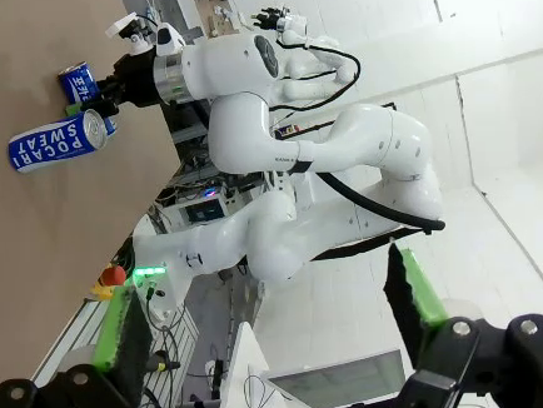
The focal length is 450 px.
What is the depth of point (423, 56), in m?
4.053
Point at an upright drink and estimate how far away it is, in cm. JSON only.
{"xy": [56, 143], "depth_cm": 53.6}
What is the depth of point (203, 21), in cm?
256.5
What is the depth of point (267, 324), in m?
4.071
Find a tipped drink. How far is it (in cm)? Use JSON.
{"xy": [78, 81], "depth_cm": 71.7}
